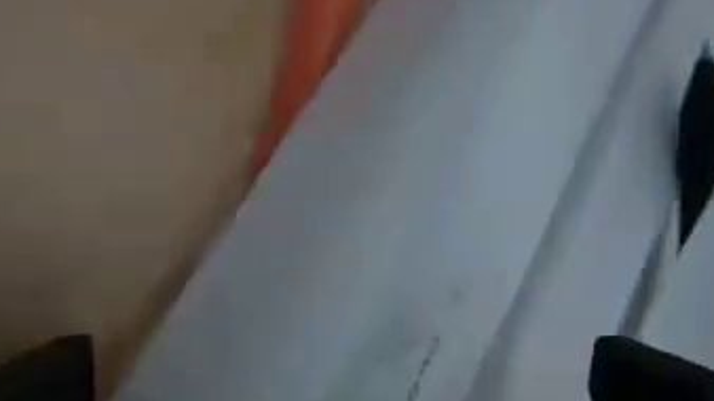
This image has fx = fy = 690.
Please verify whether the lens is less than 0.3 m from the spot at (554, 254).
yes
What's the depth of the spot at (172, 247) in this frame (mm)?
114 mm
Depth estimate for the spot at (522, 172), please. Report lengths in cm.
15.1 cm
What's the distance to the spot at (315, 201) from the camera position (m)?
0.125 m
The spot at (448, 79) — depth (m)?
0.138 m
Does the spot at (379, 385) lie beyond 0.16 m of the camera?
no
